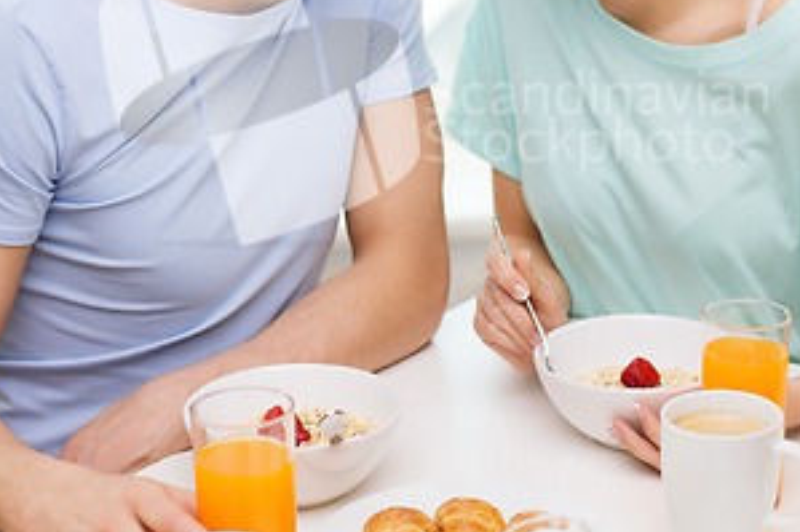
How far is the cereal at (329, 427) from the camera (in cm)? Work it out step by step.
Endpoints: (295, 429), (372, 424)
Real span: about 6.1 cm
Span in pixels = sqrt((372 - 295)^2 + (429 - 424)^2) = 77 px
Focal length: about 1560 px
Depth = focal length * real span / span in pixels = 1560 * 6.1 / 77 = 123.6 cm
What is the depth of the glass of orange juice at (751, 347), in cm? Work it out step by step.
Endpoints: (706, 306), (783, 409)
Real span: about 9.8 cm
Span in pixels = sqrt((783 - 706)^2 + (409 - 306)^2) = 129 px
Depth = focal length * real span / span in pixels = 1560 * 9.8 / 129 = 118.5 cm
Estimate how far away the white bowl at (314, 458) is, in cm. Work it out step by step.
Endpoints: (185, 422), (398, 422)
Real span: about 17.0 cm
Span in pixels = 398 - 185 = 213 px
Depth = focal length * real span / span in pixels = 1560 * 17.0 / 213 = 124.5 cm
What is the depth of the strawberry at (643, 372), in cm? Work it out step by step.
Endpoints: (619, 375), (661, 375)
Real span: about 3.4 cm
Span in pixels = 661 - 619 = 42 px
Depth = focal length * real span / span in pixels = 1560 * 3.4 / 42 = 126.3 cm
